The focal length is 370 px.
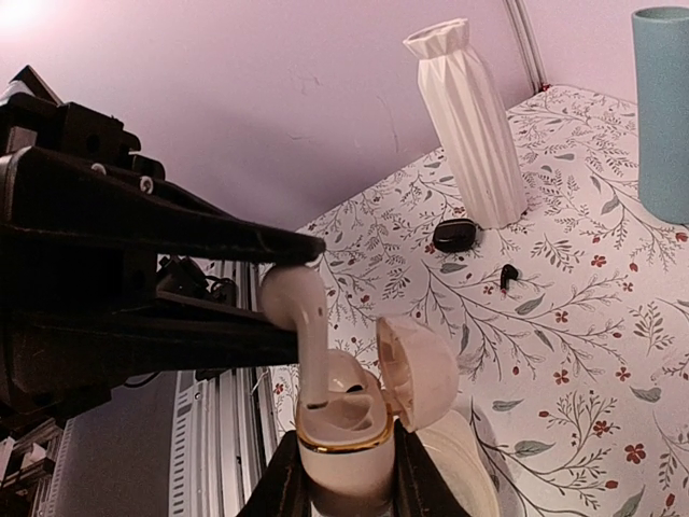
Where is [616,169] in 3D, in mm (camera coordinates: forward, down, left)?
(384, -114, -357)

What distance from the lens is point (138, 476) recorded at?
1.255ft

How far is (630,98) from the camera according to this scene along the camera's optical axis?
0.459 metres

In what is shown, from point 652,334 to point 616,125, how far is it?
37.9 cm

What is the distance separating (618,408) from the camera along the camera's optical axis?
213 millimetres

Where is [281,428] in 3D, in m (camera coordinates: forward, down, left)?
(0.358, 0.182, 0.068)

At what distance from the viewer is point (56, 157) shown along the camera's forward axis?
6.4 centimetres

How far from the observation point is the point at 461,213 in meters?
0.476

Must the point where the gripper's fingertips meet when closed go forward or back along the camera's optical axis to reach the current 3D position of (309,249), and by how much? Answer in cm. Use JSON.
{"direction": "back", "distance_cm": 1.7}

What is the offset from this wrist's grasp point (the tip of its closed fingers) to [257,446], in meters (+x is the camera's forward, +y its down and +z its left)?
(0.259, 0.152, 0.096)

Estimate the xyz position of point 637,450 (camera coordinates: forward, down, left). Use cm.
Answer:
(18.2, 14.2, -21.3)

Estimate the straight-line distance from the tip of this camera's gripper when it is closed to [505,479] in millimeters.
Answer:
212

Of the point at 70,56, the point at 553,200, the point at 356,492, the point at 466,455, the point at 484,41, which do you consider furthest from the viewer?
the point at 484,41

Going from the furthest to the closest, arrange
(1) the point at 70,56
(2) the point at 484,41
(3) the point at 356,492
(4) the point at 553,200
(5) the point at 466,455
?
(2) the point at 484,41, (1) the point at 70,56, (4) the point at 553,200, (5) the point at 466,455, (3) the point at 356,492

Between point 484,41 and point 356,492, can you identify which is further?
point 484,41

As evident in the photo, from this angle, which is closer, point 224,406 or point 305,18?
point 224,406

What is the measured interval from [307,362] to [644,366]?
30.0 centimetres

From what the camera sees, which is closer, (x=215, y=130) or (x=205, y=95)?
(x=205, y=95)

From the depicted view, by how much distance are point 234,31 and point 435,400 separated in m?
0.637

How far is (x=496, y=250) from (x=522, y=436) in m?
0.219

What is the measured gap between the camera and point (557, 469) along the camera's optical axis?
20.9 cm

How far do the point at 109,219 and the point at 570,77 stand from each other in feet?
2.604

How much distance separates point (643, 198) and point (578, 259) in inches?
4.49

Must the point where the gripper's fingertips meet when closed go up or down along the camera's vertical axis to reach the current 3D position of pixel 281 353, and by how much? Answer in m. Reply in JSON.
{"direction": "up", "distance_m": 0.032}

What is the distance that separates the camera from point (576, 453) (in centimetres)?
20.9

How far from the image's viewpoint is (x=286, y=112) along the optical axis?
0.615 meters

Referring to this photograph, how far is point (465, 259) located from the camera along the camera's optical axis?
0.414 m
